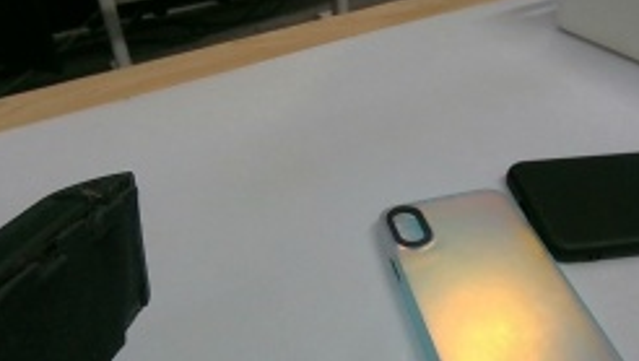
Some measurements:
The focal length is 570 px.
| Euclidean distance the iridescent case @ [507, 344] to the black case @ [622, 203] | 4.6 in. |
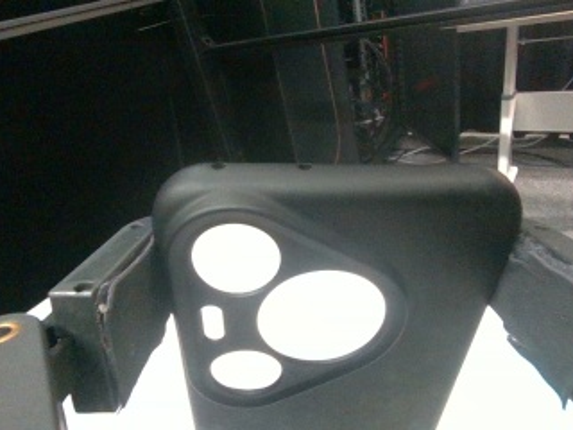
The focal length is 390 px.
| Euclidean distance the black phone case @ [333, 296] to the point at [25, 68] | 49.1 in. |
